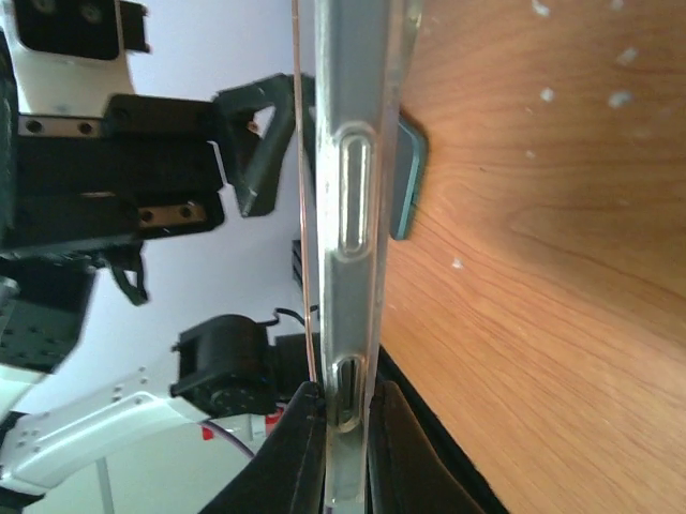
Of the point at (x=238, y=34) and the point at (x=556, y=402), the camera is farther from the point at (x=238, y=34).
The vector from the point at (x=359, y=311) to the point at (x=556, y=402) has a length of 12.1 centimeters.
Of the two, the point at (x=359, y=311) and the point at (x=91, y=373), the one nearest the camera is the point at (x=359, y=311).
